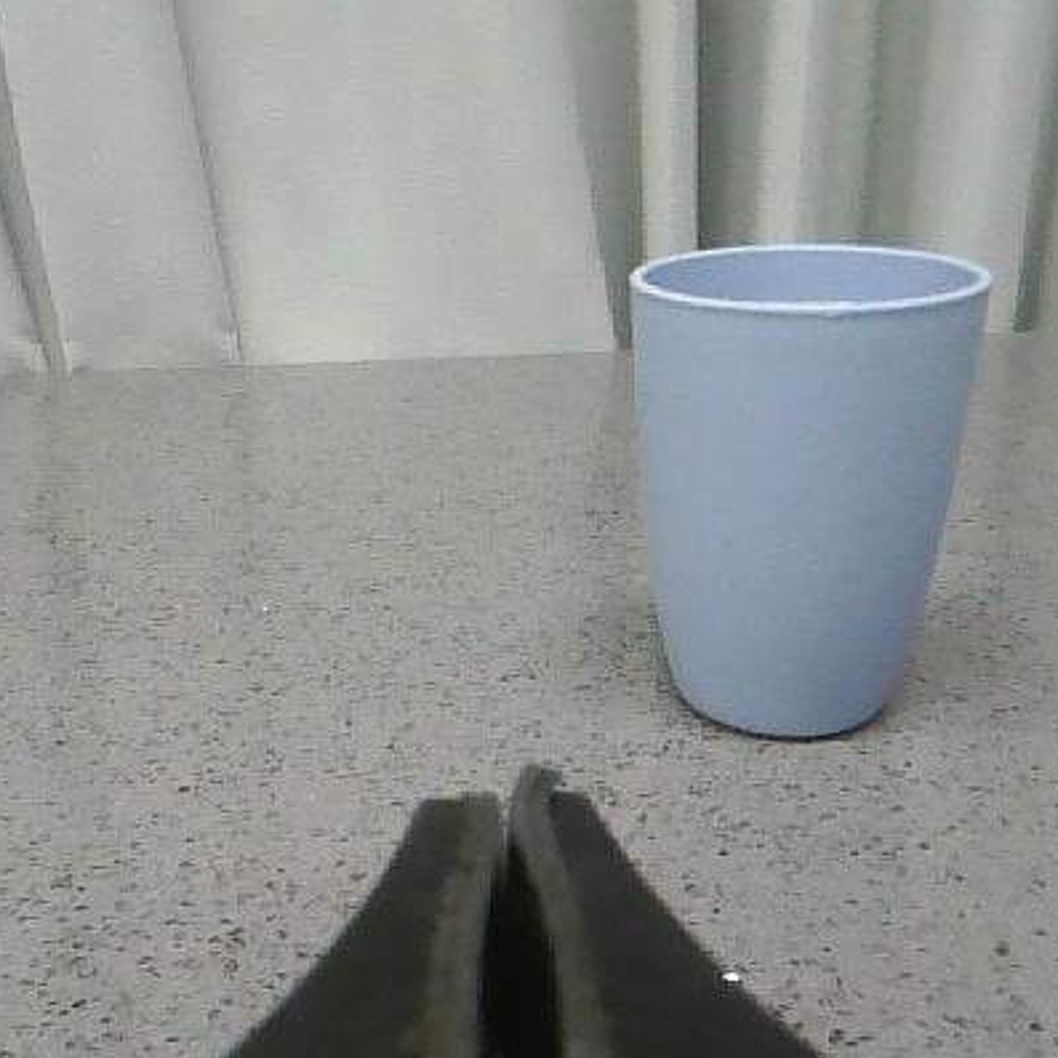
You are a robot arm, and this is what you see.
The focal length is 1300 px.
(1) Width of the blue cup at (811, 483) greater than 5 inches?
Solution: No.
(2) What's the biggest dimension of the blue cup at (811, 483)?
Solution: 12.1 centimetres.
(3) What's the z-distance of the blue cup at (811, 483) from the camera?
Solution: 27.3 centimetres.
